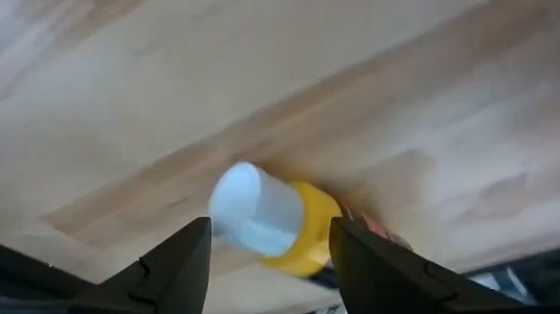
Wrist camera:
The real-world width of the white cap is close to 3.2 cm.
